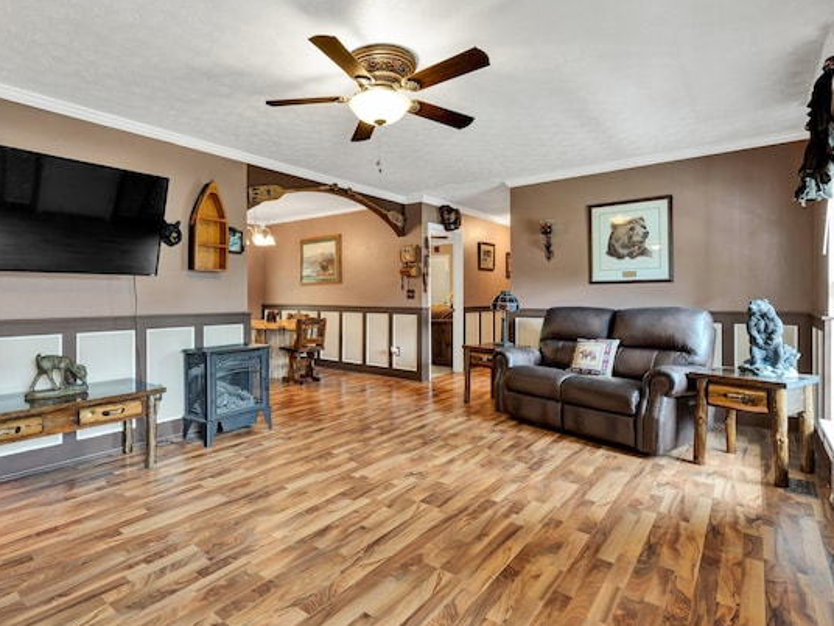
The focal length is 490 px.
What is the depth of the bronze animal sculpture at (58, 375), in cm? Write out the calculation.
Edge pixels: (30, 383), (88, 385)
Real span ~ 38.0 cm
Apparent span = sqrt((88 - 30)**2 + (385 - 383)**2) = 58 px
Distance = focal length * real span / apparent span = 490 * 38.0 / 58 = 321.0 cm
